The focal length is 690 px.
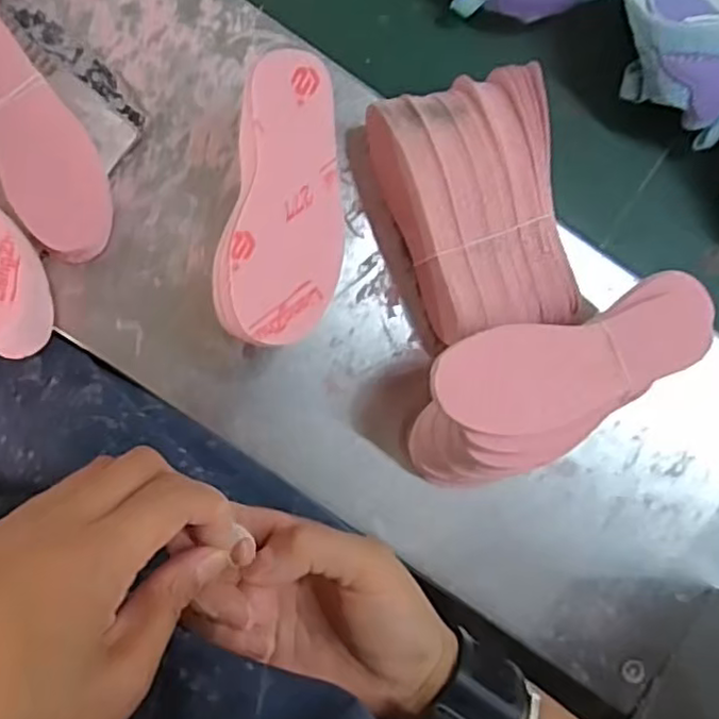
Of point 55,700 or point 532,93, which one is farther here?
point 532,93

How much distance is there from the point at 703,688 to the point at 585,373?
225mm

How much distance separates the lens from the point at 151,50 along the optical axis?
43.6 centimetres

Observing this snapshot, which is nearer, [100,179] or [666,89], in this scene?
[100,179]

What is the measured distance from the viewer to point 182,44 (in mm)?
440

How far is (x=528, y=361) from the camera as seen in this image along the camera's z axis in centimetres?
39.8

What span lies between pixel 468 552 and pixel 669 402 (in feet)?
0.539

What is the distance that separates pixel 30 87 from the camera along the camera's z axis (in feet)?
1.284

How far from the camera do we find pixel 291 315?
1.228ft

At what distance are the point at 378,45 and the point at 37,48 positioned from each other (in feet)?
0.726

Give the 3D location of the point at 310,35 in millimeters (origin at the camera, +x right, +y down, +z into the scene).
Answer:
(-37, -215, 473)

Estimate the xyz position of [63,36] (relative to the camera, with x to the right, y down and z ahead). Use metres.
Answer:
(-0.189, -0.204, 0.423)

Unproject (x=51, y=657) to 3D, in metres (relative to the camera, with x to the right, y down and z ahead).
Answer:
(-0.095, 0.092, 0.197)

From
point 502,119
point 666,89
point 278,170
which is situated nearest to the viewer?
point 278,170

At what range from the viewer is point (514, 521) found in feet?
1.585

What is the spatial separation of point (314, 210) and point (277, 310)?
0.056 meters

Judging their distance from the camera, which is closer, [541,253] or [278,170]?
[278,170]

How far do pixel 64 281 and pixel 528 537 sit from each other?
13.84 inches

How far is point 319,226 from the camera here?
0.373 meters

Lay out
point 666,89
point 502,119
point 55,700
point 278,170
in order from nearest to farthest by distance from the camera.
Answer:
point 55,700, point 278,170, point 502,119, point 666,89

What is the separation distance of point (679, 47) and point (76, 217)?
14.41 inches

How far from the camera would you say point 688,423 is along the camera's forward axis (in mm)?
500

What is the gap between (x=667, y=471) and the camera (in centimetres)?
50.0
